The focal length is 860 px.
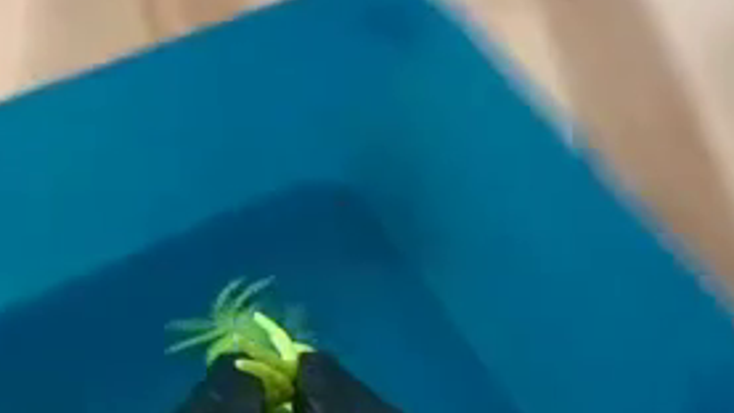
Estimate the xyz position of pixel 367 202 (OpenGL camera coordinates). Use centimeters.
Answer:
(-0.1, 0.1, -25.0)

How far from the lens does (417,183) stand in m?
0.236

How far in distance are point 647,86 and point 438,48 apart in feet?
0.416

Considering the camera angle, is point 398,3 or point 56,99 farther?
point 398,3

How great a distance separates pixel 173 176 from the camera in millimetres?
212

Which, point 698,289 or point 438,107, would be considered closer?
point 698,289

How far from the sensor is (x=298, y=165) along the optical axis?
24.0 cm

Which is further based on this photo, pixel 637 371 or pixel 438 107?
pixel 438 107

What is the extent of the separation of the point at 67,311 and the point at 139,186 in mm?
38

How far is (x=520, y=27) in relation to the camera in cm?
31.3

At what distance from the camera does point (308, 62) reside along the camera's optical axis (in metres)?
0.211

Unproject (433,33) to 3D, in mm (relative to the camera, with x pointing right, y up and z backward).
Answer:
(14, 40, -208)

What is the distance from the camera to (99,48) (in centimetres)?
26.4

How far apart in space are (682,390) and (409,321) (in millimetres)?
73

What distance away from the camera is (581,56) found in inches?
12.30

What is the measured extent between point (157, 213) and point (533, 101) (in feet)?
0.312

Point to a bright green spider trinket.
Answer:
[268, 364]

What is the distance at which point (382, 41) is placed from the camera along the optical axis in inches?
8.36
